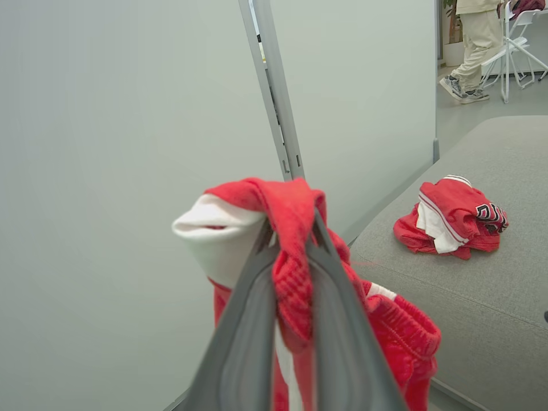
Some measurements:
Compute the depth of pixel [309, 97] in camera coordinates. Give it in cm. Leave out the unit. 81.1
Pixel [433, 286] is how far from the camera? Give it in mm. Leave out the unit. 495
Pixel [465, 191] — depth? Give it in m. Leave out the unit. 0.496
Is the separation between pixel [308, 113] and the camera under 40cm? No.
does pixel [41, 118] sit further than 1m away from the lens No.
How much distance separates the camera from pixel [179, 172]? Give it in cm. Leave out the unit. 62.9
